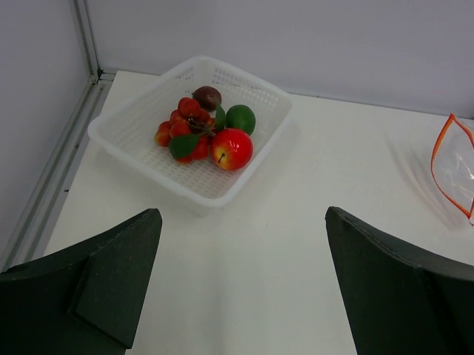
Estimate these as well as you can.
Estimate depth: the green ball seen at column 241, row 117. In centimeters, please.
60.3
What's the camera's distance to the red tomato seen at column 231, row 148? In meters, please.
0.531
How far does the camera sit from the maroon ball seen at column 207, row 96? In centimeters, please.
64.2
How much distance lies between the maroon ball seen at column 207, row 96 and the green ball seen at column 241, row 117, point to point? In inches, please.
4.0
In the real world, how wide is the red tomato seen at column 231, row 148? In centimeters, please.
8.0
